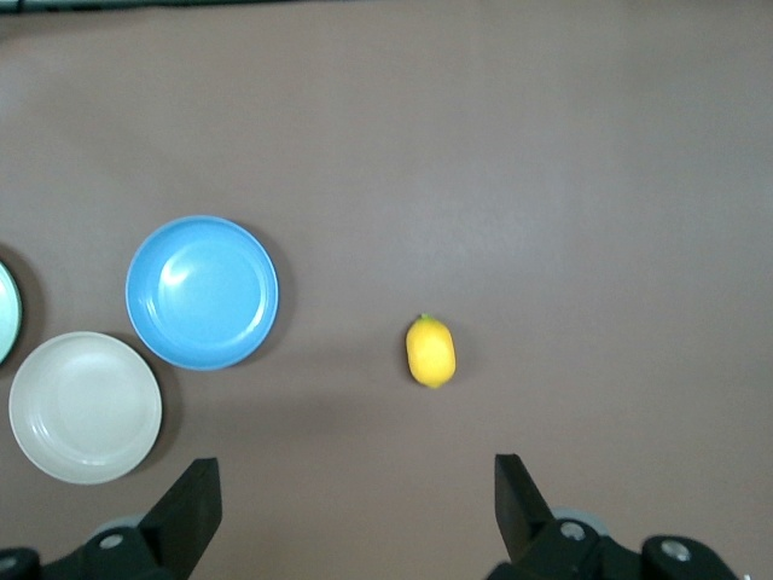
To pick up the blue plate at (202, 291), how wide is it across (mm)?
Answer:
About 197 millimeters across.
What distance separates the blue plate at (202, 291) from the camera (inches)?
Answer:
Roughly 24.3 inches from the viewpoint.
